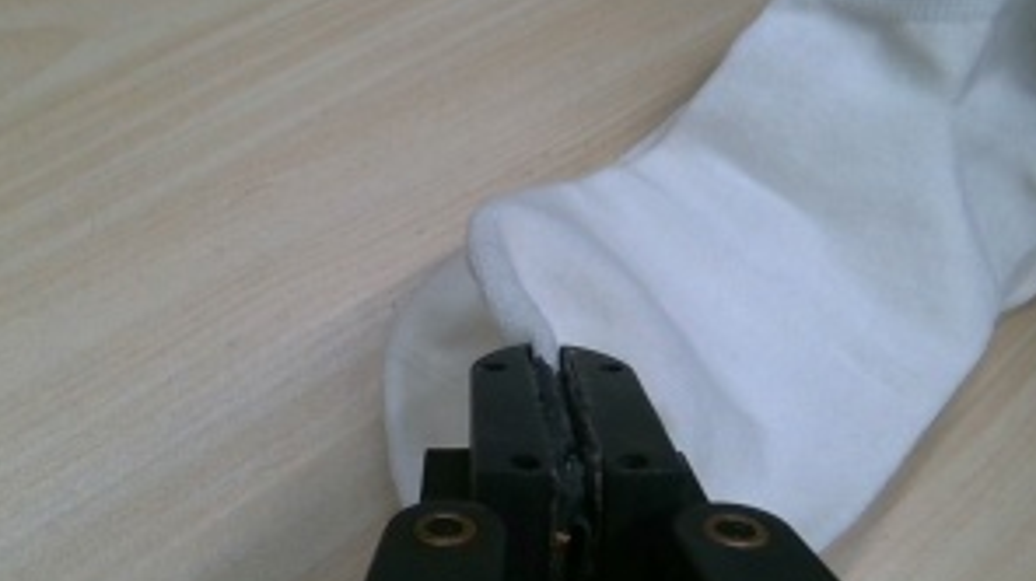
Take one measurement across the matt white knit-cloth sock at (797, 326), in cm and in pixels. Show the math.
Real size ≈ 8.2 cm
Opposite edges: (657, 139), (898, 461)
Size in pixels = √((898 - 657)² + (461 - 139)²) = 402 px
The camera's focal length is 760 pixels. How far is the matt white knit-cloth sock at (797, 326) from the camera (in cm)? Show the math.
Depth = focal length · real size / size in pixels = 760 · 8.2 / 402 = 15.5 cm
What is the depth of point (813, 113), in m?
0.161
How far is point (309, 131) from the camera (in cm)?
17.1
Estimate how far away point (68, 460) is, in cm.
12.9
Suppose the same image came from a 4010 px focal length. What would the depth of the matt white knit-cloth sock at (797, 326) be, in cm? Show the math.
Depth = focal length · real size / size in pixels = 4010 · 8.2 / 402 = 81.8 cm
